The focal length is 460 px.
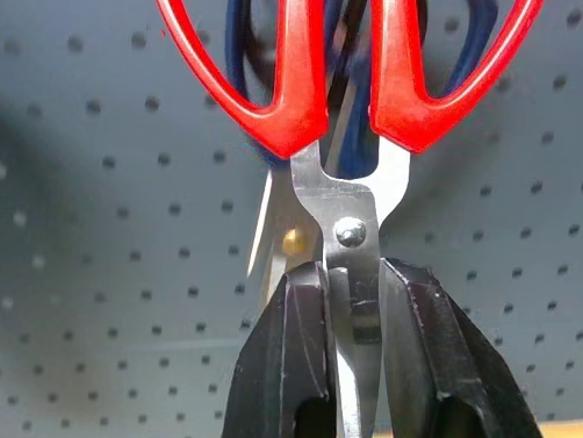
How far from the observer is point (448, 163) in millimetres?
199

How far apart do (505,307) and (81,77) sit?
230mm

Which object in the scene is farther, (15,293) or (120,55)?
(15,293)

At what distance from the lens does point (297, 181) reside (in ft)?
0.33

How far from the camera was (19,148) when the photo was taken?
199 millimetres

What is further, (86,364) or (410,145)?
(86,364)

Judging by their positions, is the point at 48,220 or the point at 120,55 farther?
the point at 48,220

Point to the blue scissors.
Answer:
[458, 1]

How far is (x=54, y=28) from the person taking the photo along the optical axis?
0.577 feet

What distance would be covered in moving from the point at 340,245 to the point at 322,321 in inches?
1.20

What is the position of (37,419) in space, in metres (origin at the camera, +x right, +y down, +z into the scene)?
(-0.159, 0.127, 0.287)

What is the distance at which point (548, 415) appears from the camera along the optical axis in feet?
0.92

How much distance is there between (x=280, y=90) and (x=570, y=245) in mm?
195

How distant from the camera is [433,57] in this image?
0.18 metres

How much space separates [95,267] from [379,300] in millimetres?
171

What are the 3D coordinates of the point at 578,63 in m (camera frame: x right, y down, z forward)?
(0.115, -0.063, 0.179)

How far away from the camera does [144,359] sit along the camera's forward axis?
10.27 inches

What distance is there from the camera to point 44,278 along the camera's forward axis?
233 millimetres
